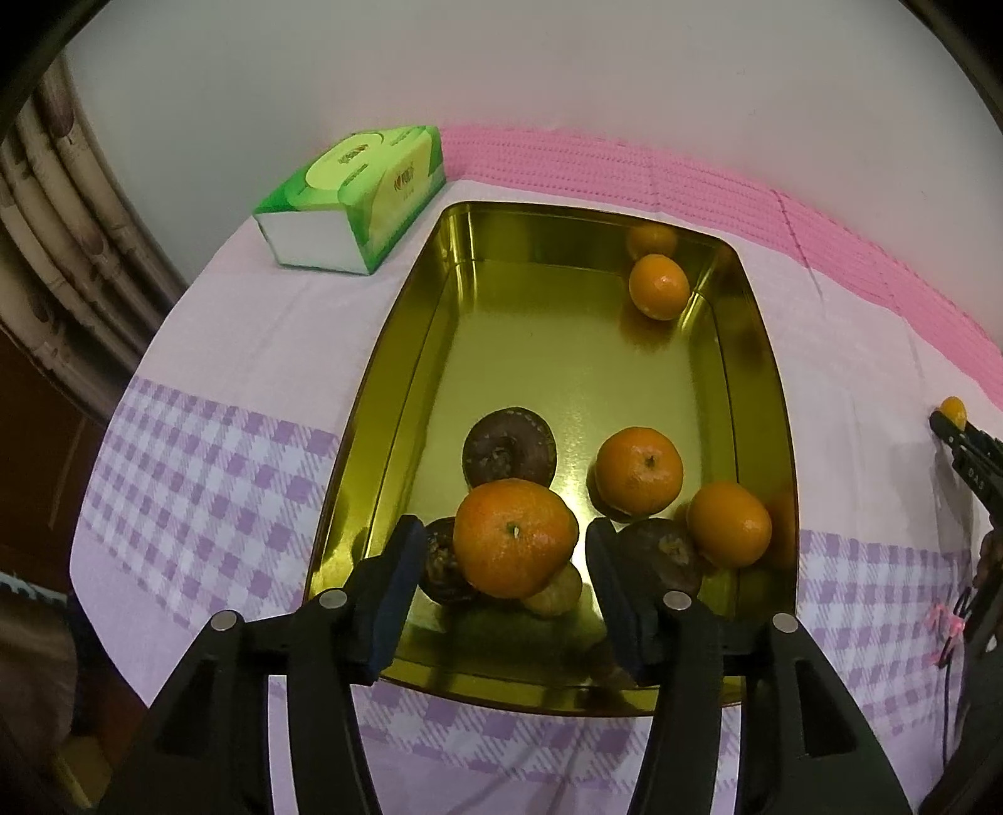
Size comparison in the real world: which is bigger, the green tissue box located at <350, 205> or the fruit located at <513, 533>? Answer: green tissue box
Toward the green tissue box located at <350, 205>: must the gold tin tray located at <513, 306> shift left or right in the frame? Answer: left
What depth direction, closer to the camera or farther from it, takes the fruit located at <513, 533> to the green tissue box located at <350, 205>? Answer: farther
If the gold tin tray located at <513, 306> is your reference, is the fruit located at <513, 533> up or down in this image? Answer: down
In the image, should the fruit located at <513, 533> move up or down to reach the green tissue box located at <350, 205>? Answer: up
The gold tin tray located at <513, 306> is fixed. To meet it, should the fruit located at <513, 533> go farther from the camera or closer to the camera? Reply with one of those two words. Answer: farther
